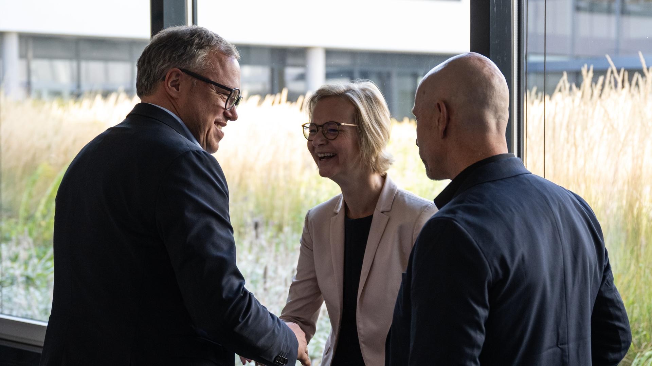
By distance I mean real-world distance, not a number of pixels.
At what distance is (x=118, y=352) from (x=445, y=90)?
3.64ft

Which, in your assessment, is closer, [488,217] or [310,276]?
[488,217]

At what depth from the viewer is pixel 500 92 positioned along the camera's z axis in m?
1.33

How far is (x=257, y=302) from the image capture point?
164 cm

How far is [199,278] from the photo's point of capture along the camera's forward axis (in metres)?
1.52

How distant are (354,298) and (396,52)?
1.25m

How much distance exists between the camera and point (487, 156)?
4.23ft

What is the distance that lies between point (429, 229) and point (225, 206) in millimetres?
688

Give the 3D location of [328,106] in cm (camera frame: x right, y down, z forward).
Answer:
(1, -31, 232)

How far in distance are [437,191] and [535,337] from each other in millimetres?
1538

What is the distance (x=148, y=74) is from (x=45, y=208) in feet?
8.11

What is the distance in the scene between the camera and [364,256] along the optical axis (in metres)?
2.11

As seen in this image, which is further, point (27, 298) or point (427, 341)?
point (27, 298)

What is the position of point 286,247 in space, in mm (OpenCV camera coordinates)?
(-227, 371, 3312)

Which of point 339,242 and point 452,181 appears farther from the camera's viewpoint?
point 339,242

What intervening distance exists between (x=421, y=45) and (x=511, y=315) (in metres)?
1.77

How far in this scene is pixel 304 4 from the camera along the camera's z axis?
3170 millimetres

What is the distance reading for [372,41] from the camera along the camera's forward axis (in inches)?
115

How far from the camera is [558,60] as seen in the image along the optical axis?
2.13 m

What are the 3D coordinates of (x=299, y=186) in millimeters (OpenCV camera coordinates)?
(-150, 20, 3242)

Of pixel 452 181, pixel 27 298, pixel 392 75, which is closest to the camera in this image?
pixel 452 181

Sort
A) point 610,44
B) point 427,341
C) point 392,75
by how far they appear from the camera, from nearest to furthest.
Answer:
point 427,341 → point 610,44 → point 392,75

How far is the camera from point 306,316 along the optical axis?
2291 millimetres
